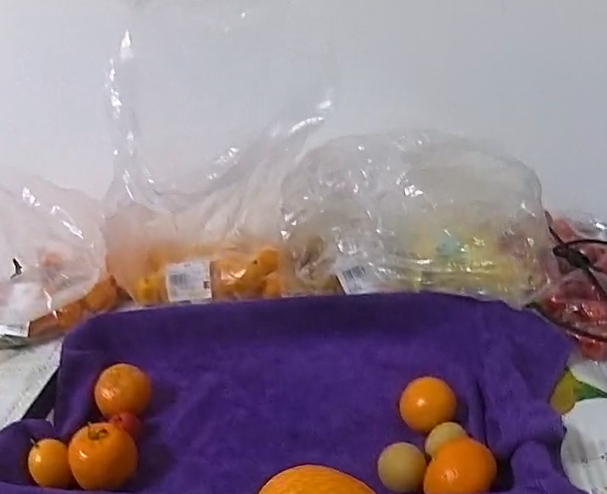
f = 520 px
Measured from the camera, the spot at pixel <306, 211> is 42.1 cm away.
The spot at pixel <233, 360> lies at roughly 39.8 cm from the camera.
Of the spot at pixel <240, 431> and the spot at pixel <114, 327>, the more distant from the viewpoint is the spot at pixel <114, 327>.
The scene depth at the spot at pixel <30, 13> is 52.0 cm.
The spot at pixel <488, 308> lies at roughly 36.3 cm from the camera.
From the lens, the spot at pixel <277, 13> is about 38.6 cm away.
